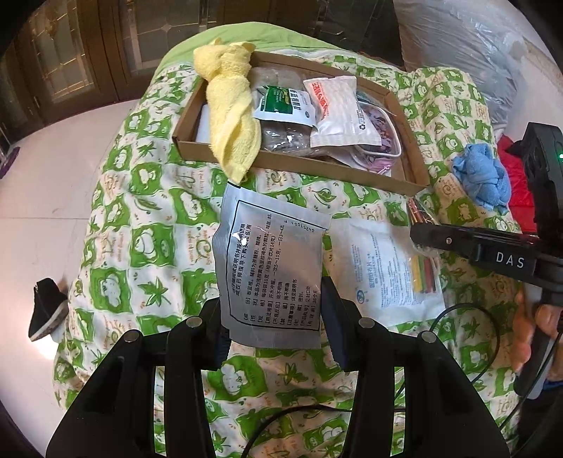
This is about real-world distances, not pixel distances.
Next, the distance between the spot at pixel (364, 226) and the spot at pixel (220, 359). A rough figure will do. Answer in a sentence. The 3D distance between the spot at pixel (364, 226) and the spot at pixel (220, 359) comes to 19 cm.
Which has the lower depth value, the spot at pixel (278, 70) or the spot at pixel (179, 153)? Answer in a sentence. Of the spot at pixel (278, 70) and the spot at pixel (179, 153), the camera is closer to the spot at pixel (179, 153).
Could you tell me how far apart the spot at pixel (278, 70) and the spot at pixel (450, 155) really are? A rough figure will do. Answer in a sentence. Between the spot at pixel (278, 70) and the spot at pixel (450, 155), the distance is 28 cm.
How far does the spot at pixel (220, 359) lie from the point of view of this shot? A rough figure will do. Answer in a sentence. Seen from the camera, the spot at pixel (220, 359) lies at a depth of 7 cm.
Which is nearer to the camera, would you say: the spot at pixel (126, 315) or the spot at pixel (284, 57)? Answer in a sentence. Measured from the camera, the closer of the spot at pixel (126, 315) and the spot at pixel (284, 57) is the spot at pixel (126, 315).
